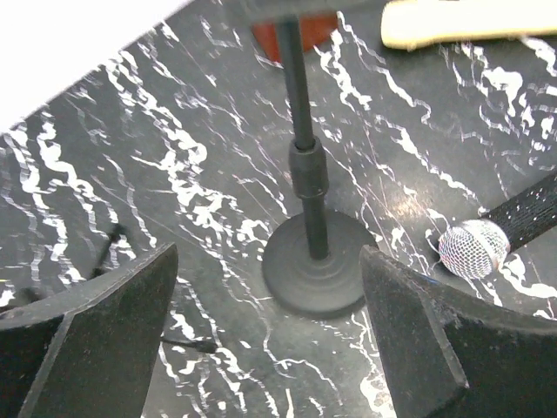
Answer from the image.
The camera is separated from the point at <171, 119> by 418 mm.
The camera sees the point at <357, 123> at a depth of 377 mm.
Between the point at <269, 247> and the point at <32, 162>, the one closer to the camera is the point at <269, 247>.
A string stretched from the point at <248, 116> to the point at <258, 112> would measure 12 mm.
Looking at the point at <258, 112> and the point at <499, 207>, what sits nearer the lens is the point at <499, 207>.
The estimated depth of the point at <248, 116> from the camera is 401 mm.
